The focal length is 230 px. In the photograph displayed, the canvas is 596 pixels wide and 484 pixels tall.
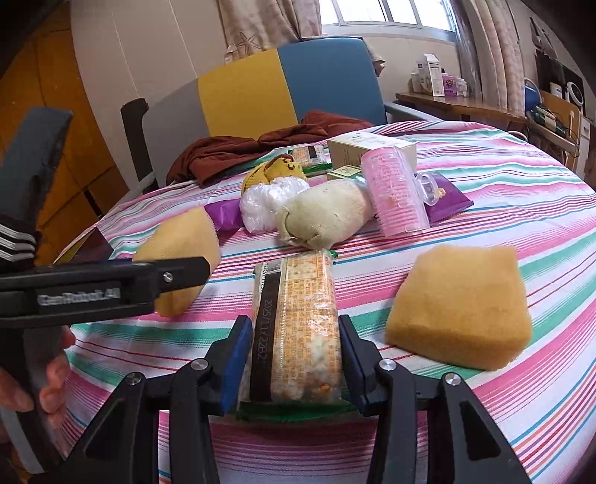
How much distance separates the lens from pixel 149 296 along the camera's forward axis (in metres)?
0.085

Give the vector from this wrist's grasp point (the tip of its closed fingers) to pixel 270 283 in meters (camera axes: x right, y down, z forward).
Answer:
(-0.014, -0.022, 0.005)

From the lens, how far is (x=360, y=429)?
0.078m

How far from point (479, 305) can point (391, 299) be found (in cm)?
5.8

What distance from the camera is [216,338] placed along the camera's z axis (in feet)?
0.440

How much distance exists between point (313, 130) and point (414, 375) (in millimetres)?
415

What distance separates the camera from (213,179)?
38.5 cm

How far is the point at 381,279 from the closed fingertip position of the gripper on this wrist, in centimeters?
6.3

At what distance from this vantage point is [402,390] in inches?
2.38

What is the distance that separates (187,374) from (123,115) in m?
1.500

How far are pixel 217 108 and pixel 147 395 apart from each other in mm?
1041

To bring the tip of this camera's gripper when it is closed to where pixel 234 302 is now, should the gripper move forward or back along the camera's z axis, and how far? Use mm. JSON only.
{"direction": "forward", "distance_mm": 26}

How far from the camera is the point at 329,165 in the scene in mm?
280

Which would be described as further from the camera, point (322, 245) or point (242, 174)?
point (242, 174)

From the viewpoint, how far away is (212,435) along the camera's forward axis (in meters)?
0.087

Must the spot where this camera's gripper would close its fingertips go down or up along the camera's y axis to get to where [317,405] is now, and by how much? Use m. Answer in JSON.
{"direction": "down", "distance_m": 0.025}

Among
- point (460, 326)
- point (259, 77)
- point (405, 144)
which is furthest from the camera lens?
point (259, 77)

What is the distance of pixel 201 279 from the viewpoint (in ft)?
0.442

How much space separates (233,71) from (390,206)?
1.000 metres

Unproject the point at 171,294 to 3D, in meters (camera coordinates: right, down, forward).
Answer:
(-0.082, 0.023, 0.138)

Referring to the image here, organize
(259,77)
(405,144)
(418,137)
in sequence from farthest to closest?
1. (259,77)
2. (418,137)
3. (405,144)

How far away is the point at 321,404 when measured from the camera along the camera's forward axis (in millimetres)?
81

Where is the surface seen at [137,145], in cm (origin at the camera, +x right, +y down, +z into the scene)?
(-87.2, -64.1, 94.4)

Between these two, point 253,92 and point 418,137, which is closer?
point 418,137

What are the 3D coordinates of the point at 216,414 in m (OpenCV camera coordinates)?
(-0.027, 0.054, 0.063)

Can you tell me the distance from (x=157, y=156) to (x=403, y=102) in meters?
1.288

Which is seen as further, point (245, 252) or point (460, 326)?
point (245, 252)
